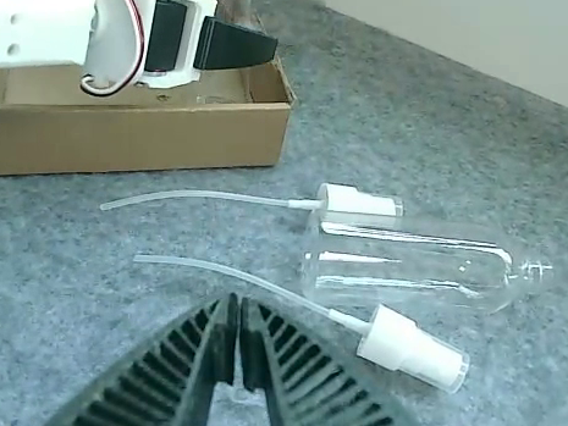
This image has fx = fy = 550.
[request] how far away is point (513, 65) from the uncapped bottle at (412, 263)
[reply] ~23.0 cm
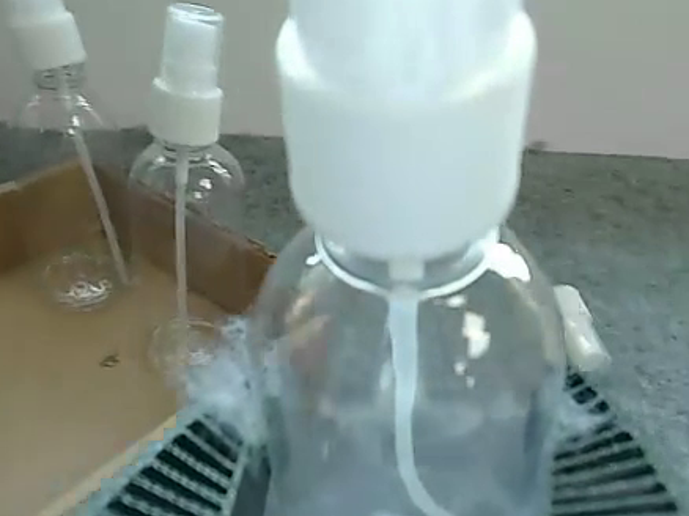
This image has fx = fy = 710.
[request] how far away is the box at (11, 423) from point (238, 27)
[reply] ~26.4 cm
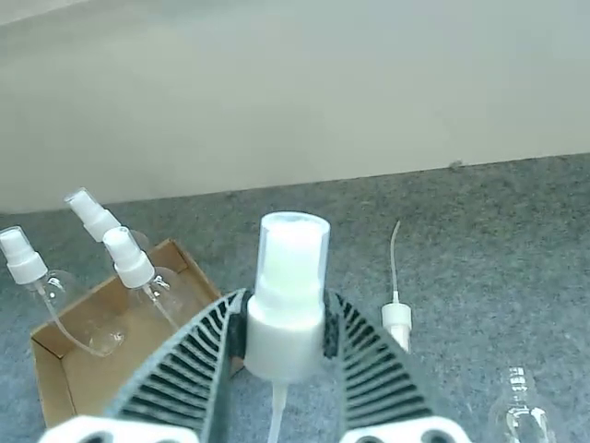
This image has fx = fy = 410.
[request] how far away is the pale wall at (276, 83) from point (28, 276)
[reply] ~26.6 cm
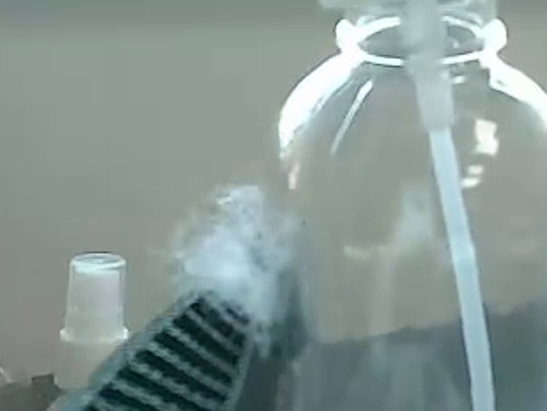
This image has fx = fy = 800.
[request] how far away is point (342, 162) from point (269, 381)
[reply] ~3.1 cm
